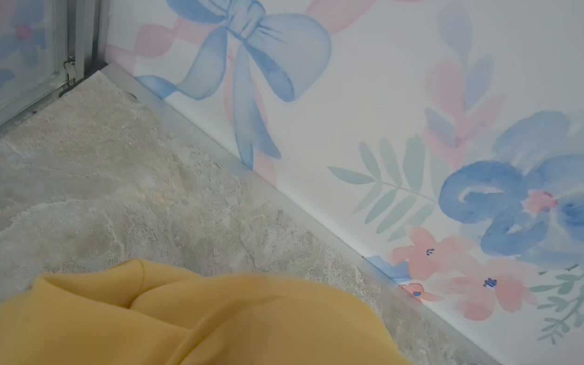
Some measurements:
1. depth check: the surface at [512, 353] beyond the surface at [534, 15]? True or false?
True.
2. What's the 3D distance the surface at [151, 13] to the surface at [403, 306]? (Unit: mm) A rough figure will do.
356 mm.
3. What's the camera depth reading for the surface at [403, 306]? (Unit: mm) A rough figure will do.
336 mm.
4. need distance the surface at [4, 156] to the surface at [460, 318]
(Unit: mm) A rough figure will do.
465 mm.
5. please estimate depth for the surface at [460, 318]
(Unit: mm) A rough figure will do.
383 mm.
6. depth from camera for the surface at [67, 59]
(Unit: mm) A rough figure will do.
281 mm.
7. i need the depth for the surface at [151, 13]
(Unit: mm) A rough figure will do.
275 mm.
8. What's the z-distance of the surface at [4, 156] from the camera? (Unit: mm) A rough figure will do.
190 mm.
